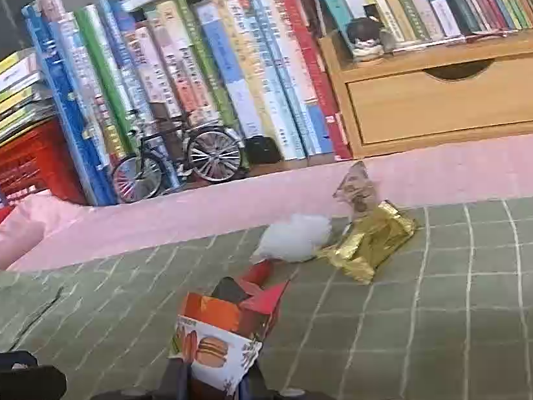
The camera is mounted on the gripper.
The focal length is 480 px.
Query: Does the gold foil wrapper located at (x=378, y=233) surpass 1 centimetre in width? True or false?
Result: True.
Query: How far away from the viewer does the gold foil wrapper located at (x=378, y=233) sit? Reply in plain English.
Result: The gold foil wrapper located at (x=378, y=233) sits 29.0 centimetres from the camera.
